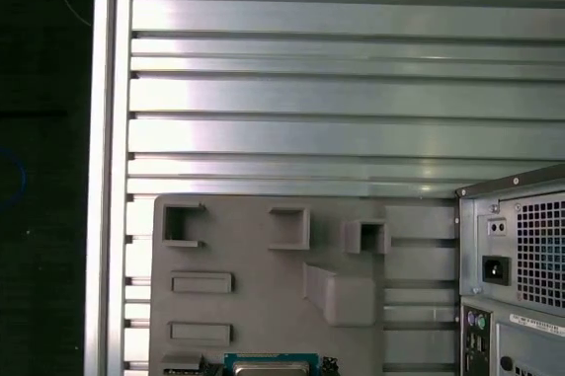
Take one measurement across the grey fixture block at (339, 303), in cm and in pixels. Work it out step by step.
True size ≈ 3.0 cm
Endpoints: (339, 274), (339, 326)
Size in the image = 326 - 274 = 52 px
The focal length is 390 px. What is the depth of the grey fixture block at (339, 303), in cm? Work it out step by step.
Depth = focal length × true size / size in the image = 390 × 3.0 / 52 = 22.5 cm
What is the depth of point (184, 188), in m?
0.375
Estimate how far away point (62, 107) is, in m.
1.220
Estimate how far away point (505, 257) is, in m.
0.322
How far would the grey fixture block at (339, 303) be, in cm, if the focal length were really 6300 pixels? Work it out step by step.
Depth = focal length × true size / size in the image = 6300 × 3.0 / 52 = 363.5 cm
